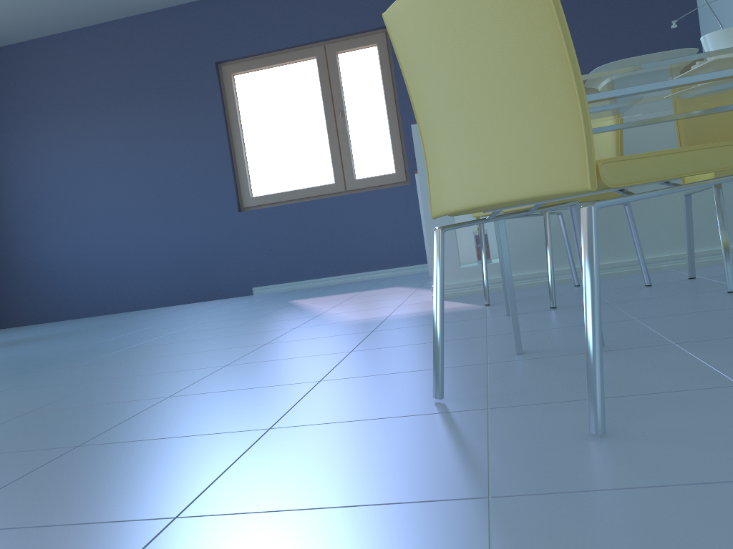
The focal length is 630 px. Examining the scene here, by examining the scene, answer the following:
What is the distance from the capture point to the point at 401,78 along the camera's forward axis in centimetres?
503

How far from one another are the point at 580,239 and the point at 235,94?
178 inches

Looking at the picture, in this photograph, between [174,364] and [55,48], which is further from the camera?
[55,48]

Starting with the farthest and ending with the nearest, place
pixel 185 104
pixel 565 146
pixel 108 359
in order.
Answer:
pixel 185 104
pixel 108 359
pixel 565 146

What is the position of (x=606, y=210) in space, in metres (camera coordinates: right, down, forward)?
(1.04, -0.28, 2.74)

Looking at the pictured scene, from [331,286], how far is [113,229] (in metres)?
2.08

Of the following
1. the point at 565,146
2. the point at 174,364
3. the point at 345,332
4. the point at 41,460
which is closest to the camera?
the point at 565,146

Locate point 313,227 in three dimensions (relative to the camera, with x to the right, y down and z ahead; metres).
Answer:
(-0.44, -0.39, 5.25)

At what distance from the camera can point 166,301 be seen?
18.2 feet

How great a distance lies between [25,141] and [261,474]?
578cm

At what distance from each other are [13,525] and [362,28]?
4.81 m

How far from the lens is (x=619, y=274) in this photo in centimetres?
274

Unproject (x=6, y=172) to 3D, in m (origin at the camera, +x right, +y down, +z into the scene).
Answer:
(-3.25, -0.92, 5.74)

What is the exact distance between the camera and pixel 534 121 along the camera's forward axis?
91 cm

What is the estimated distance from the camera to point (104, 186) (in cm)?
557

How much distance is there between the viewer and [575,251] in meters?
2.78

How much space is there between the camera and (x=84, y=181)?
5598 millimetres

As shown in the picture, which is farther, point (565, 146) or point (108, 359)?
point (108, 359)

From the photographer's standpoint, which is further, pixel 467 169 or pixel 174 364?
pixel 174 364

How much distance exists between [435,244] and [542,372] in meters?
0.35

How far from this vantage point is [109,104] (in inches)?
217

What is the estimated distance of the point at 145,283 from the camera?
5.57 m

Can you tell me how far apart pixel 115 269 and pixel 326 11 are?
9.37ft
